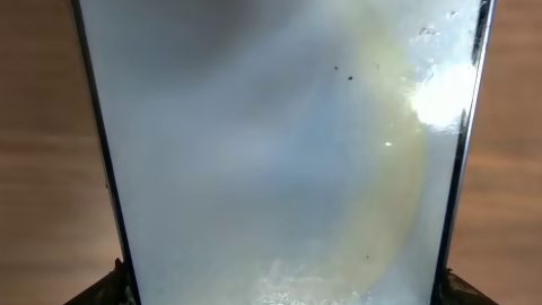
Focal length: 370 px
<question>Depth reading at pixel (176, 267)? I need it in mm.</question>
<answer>Roughly 87mm</answer>
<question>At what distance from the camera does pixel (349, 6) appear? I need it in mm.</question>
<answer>Roughly 67mm</answer>
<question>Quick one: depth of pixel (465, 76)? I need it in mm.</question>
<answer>Roughly 71mm</answer>
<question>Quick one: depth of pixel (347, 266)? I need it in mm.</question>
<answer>Roughly 85mm</answer>
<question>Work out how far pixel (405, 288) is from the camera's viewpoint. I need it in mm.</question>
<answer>Roughly 87mm</answer>
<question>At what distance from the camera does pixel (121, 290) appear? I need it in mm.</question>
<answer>Roughly 84mm</answer>
